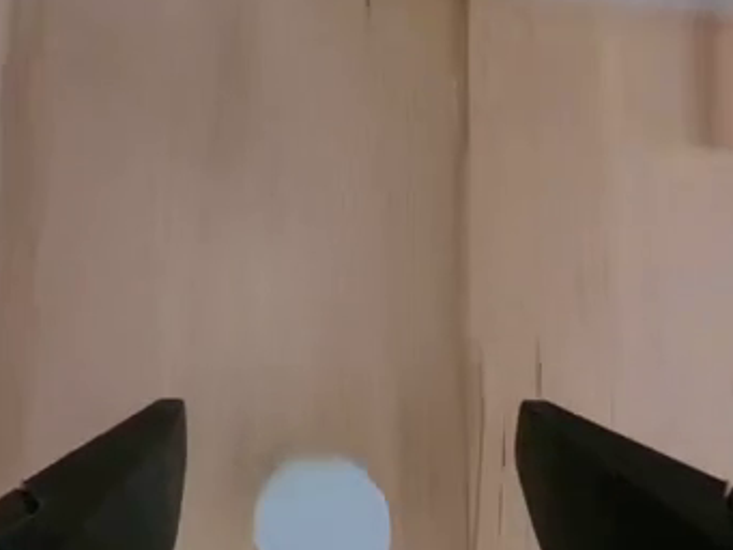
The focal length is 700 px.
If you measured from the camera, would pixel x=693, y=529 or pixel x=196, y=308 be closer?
pixel x=693, y=529
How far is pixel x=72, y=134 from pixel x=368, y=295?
98 mm
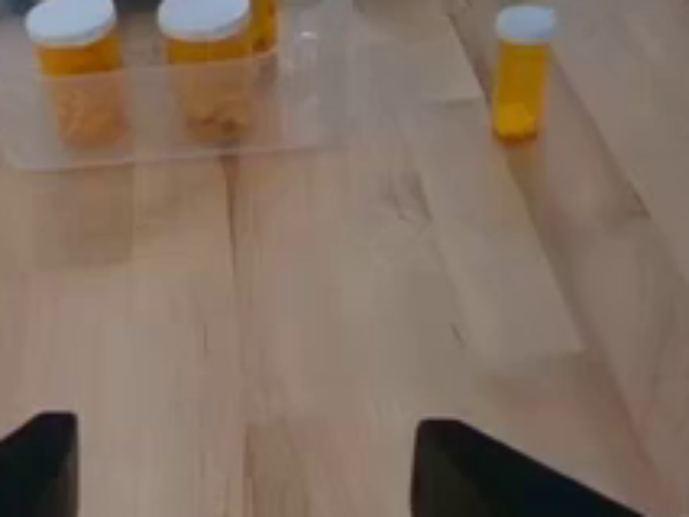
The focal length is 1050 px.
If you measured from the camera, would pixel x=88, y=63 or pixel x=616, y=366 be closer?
pixel x=616, y=366
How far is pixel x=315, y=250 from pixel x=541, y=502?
385 mm
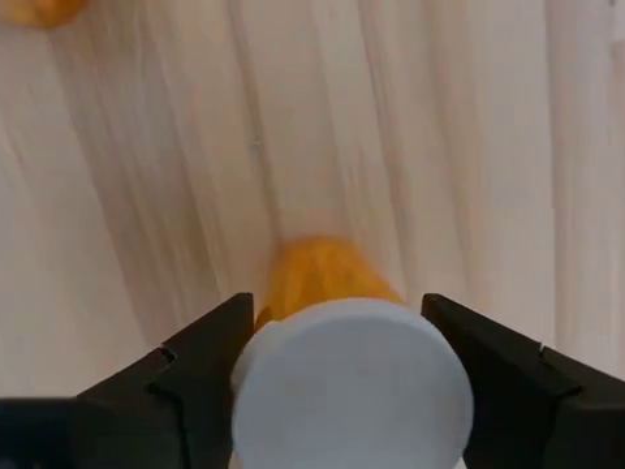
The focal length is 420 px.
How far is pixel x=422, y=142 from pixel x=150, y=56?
85 mm
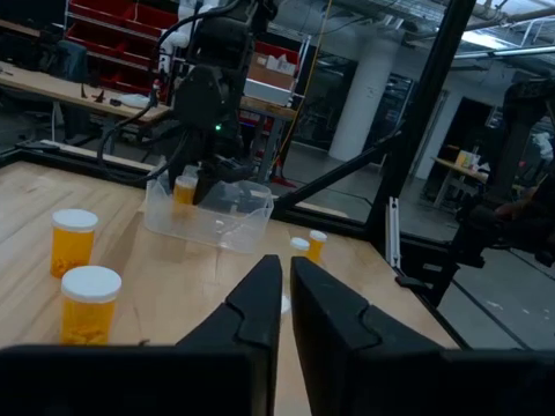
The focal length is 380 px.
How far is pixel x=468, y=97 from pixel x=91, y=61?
4629 mm
